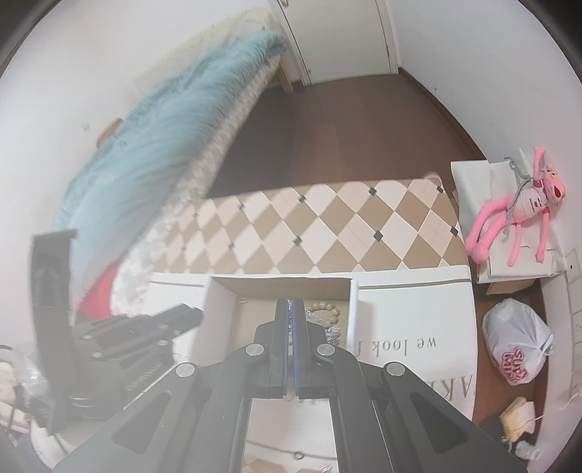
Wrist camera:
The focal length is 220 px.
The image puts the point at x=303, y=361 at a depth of three inches.
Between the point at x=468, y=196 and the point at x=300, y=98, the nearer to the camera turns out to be the point at x=468, y=196.
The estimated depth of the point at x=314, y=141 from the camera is forty-seven inches.
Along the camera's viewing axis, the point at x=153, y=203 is eighteen inches out.
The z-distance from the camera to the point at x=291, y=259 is thirteen inches.
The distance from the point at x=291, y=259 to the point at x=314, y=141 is forty-two inches.
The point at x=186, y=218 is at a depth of eighteen inches.
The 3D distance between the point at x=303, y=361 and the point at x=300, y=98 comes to seventy-eight inches.
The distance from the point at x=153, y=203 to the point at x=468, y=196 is thirty-five inches.
